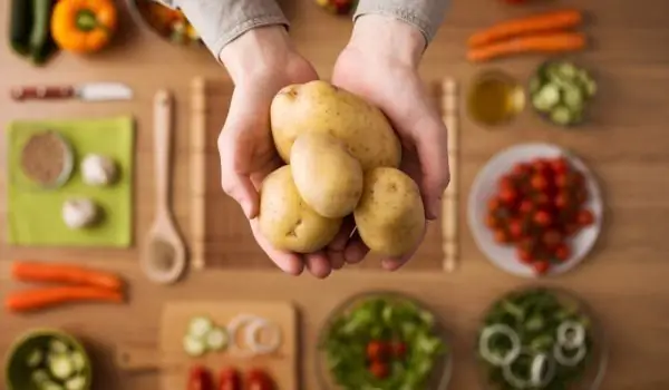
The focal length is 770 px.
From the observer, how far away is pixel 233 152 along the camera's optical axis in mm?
736

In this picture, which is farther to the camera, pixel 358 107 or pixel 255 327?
pixel 255 327

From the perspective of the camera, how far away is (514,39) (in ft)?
4.80

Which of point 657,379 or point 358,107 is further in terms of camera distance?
point 657,379

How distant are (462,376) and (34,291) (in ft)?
2.85

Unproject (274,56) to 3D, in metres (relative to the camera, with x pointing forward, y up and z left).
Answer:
(0.84, 0.15, 0.07)

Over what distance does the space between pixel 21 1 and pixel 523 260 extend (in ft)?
3.57

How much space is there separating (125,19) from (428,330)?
85 cm

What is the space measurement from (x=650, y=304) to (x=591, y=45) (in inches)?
19.8

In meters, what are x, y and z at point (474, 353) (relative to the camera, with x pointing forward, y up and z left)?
(1.48, -0.30, -0.27)

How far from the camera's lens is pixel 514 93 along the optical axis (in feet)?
4.79

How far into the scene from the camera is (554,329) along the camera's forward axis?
1456mm

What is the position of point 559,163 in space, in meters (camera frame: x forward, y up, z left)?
(1.42, 0.06, -0.41)

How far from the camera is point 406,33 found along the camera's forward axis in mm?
838

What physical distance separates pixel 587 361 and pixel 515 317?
159 mm

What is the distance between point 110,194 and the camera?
154cm

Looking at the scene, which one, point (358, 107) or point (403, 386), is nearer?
point (358, 107)

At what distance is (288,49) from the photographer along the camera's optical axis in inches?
33.9

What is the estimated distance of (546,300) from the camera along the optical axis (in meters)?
1.44

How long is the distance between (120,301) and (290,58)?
2.83 ft

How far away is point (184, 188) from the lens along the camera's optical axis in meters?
1.52
